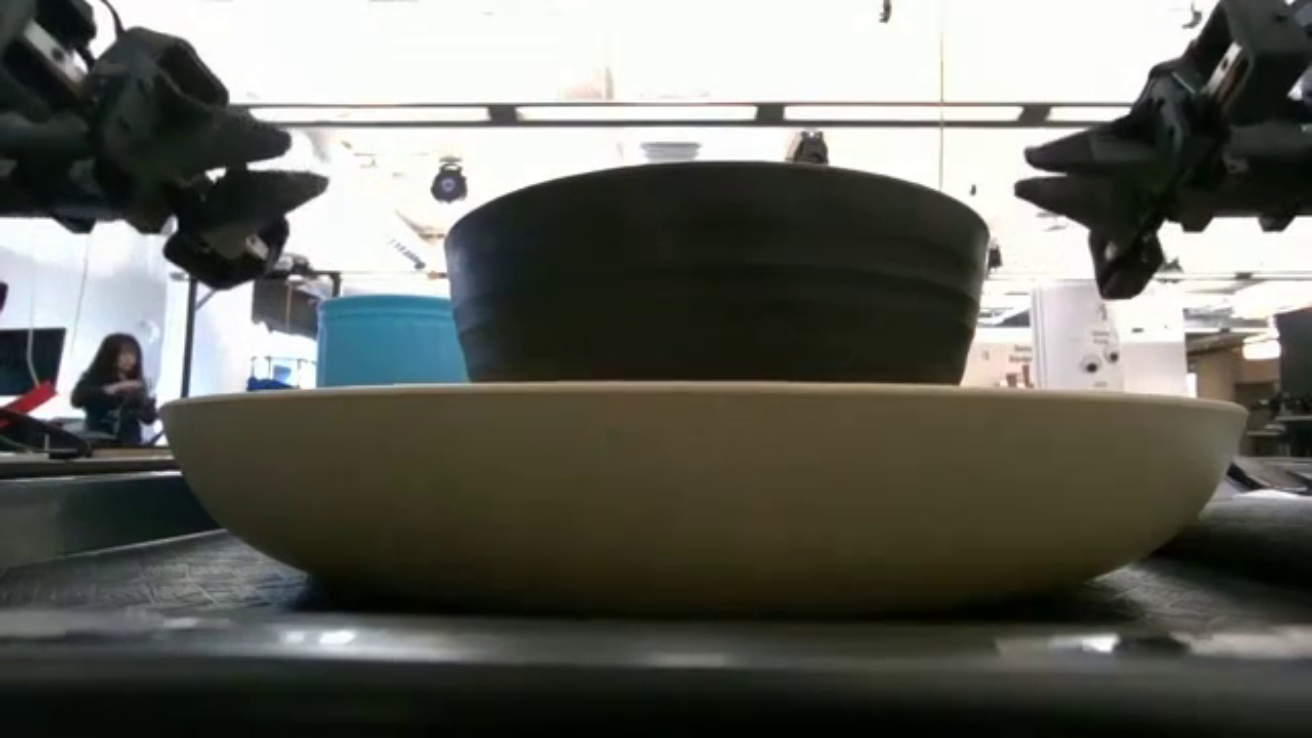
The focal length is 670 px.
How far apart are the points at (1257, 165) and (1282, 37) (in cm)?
7.7
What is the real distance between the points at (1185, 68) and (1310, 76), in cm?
6.3
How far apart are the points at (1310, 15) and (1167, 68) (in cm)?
7.4
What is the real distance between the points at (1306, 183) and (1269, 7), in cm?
10.0
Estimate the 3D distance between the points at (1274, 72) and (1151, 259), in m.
0.144
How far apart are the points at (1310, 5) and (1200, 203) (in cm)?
13.4
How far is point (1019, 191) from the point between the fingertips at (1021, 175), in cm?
1.1
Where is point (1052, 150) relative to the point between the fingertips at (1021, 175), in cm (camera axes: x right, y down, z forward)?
0.9, -1.0, -1.8
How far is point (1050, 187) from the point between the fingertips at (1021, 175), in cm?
2.3
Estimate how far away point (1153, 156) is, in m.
0.365
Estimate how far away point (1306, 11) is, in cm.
39.4
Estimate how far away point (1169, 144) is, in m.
0.365
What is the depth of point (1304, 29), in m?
0.395
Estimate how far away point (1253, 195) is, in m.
0.373
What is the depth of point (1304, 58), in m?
0.307
